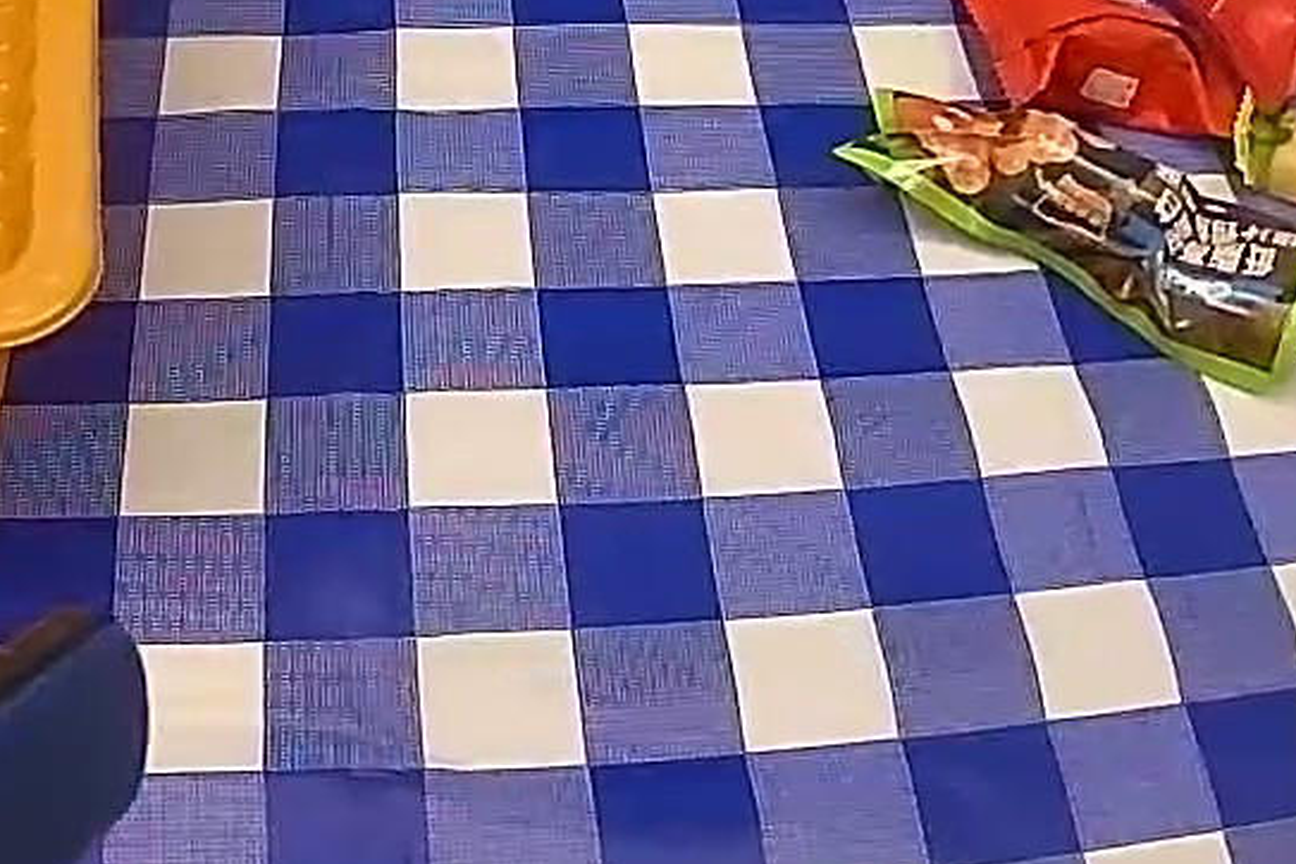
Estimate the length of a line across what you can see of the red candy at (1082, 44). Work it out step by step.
True span ≈ 5.9 cm
Edges: (975, 26), (1212, 66)
Apparent span = √((1212 − 975)² + (66 − 26)²) = 240 px
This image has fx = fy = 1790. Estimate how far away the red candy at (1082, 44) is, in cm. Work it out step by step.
Distance from the camera = focal length × true span / apparent span = 1790 × 5.9 / 240 = 44.0 cm
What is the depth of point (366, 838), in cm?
28.3
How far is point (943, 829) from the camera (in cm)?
29.6
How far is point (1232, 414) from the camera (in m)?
0.37
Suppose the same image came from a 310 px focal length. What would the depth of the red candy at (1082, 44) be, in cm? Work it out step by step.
Distance from the camera = focal length × true span / apparent span = 310 × 5.9 / 240 = 7.6 cm
